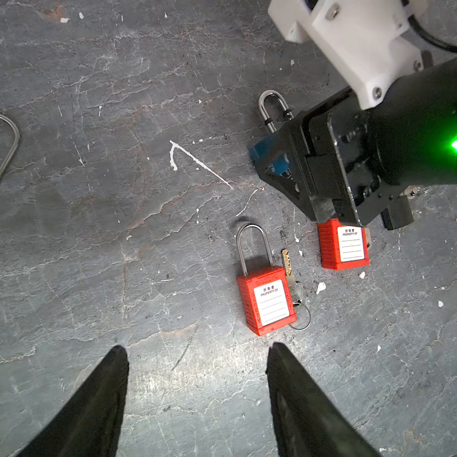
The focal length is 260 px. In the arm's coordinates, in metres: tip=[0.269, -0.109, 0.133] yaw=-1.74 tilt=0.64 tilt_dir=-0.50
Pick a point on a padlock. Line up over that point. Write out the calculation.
Padlock: at (263, 286)
Spot straight below the gripper: (160, 302)
Error right in the image ~ 0.084 m
Error up in the image ~ 0.010 m
Image right, in the arm's axes = (cos(yaw), sin(yaw)) = (cos(-1.74), sin(-1.74)) = (-0.168, -0.986)
Image up, in the arm's axes = (-sin(yaw), cos(yaw)) = (0.986, -0.168)
Move = error right * image right + error up * image up = 0.084 * (-0.168, -0.986) + 0.010 * (0.986, -0.168) = (-0.004, -0.085) m
Goal = tip + move = (0.269, -0.109) + (-0.004, -0.085) = (0.265, -0.194) m
Length of the move = sqrt((-0.004)**2 + (-0.085)**2) = 0.085 m
Already lined up (within 0.02 m)? 0.085 >= 0.02, so no
